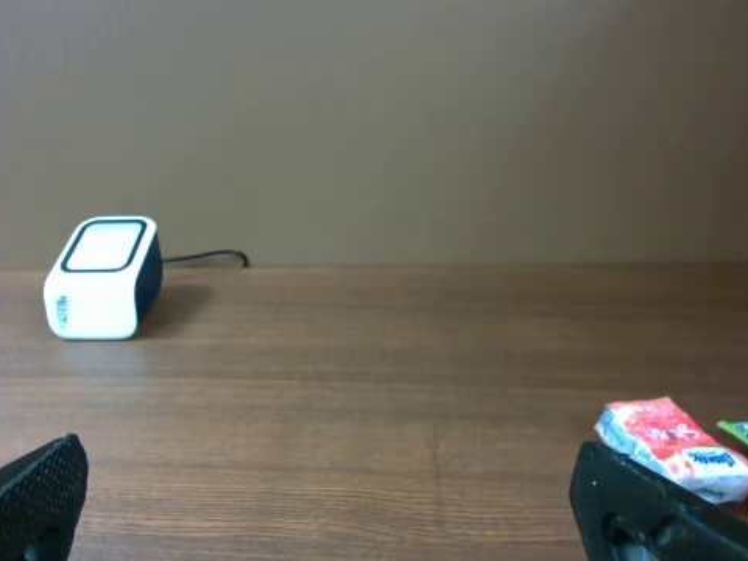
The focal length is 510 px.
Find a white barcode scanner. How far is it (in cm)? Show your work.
Position in the image: (106, 273)
Endpoints: (47, 278), (161, 278)
Size in pixels = 161 - 47 = 114 px
Physical size: about 10.9 cm
Depth = focal length * physical size / size in pixels = 510 * 10.9 / 114 = 48.8 cm
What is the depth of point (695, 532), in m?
0.06
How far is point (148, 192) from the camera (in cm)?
61.0
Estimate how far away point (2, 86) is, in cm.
55.9
